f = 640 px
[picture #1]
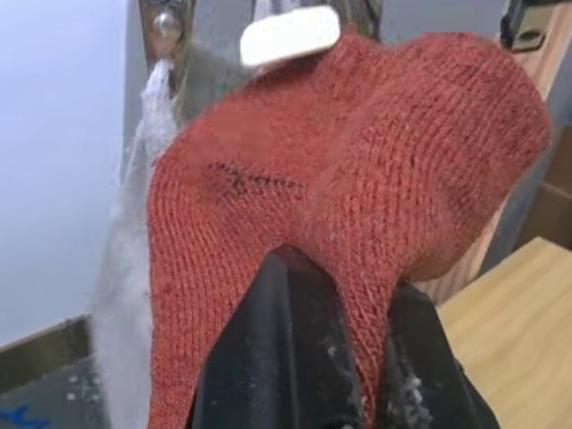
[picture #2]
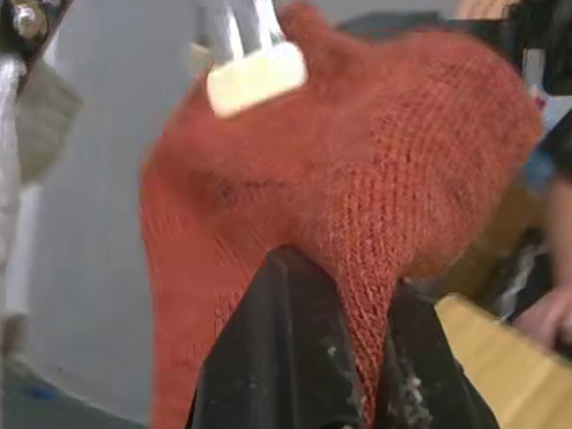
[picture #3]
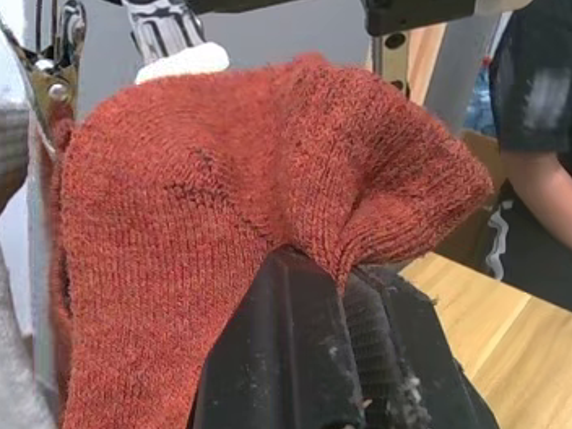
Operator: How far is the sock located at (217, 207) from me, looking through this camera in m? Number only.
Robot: 0.107
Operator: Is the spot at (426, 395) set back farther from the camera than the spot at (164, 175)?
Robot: no
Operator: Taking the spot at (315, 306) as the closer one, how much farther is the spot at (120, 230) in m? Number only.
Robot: 0.032
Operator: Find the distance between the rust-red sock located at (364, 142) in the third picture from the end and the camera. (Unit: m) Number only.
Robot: 0.092
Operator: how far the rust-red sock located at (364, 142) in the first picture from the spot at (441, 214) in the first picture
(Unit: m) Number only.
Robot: 0.015
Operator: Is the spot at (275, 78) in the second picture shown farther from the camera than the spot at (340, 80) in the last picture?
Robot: yes
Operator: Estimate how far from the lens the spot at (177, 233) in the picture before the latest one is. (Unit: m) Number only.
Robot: 0.127
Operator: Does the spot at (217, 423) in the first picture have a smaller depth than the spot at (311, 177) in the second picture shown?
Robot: yes
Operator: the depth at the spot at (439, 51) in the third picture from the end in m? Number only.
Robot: 0.108
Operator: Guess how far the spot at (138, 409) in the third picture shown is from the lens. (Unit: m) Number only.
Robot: 0.091
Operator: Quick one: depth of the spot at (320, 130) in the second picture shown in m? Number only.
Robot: 0.109
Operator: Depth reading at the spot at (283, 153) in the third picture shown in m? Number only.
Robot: 0.107
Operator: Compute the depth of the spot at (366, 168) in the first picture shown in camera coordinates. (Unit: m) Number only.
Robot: 0.086
